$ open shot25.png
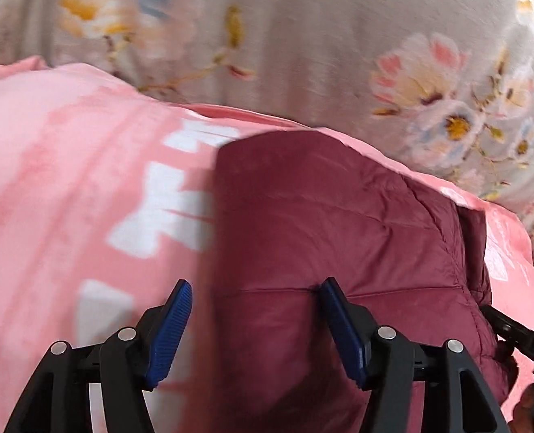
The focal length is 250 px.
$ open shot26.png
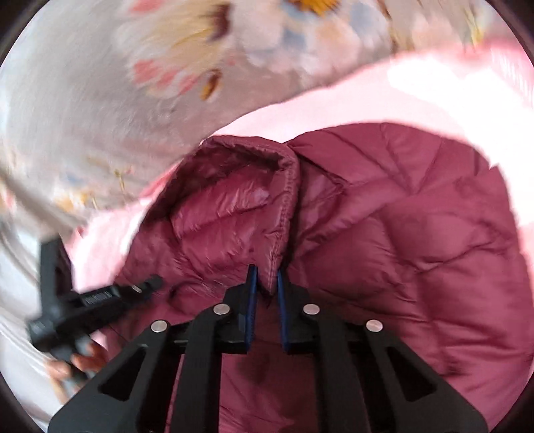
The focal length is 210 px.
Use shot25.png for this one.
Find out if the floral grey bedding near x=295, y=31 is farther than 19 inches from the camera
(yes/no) no
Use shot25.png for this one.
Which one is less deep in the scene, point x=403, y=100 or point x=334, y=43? point x=334, y=43
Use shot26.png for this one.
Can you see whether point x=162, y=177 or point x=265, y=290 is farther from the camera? point x=162, y=177
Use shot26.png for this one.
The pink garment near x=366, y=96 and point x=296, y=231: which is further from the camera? the pink garment near x=366, y=96
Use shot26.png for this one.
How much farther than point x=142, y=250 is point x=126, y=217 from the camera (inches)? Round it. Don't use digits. six inches
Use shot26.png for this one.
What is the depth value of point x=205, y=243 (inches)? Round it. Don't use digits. eight inches
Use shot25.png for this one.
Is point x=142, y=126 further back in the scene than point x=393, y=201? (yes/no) yes
